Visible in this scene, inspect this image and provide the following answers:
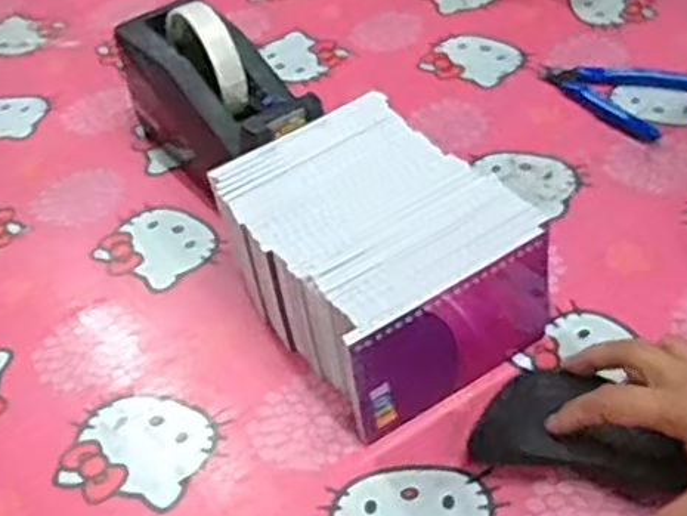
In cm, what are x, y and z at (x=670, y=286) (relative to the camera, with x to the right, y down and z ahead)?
(20.4, 1.7, 55.9)

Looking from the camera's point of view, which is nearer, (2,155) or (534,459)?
(534,459)

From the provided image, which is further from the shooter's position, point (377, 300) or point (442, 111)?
point (442, 111)

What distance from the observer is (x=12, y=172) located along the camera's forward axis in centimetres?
69.9

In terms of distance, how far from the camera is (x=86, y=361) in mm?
553

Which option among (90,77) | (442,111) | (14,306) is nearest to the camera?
(14,306)

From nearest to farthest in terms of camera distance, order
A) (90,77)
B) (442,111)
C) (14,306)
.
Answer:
(14,306) → (442,111) → (90,77)

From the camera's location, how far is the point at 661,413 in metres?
0.42

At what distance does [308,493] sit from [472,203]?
0.19 meters

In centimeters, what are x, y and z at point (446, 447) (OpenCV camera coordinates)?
(5.6, 10.3, 48.8)

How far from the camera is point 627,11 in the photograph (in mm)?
785

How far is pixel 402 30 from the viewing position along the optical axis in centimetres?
79.3

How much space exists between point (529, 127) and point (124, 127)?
32.6 cm

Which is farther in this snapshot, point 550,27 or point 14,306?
point 550,27

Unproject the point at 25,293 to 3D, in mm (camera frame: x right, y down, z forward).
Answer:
(-216, 24, 599)

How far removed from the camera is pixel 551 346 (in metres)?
0.53

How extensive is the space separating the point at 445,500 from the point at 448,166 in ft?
0.64

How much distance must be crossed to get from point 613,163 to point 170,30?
33.4cm

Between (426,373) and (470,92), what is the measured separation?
298mm

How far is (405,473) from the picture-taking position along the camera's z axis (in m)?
0.48

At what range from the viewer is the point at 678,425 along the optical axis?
0.42m

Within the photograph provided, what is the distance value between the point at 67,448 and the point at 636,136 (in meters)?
0.45

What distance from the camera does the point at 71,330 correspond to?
1.878 ft
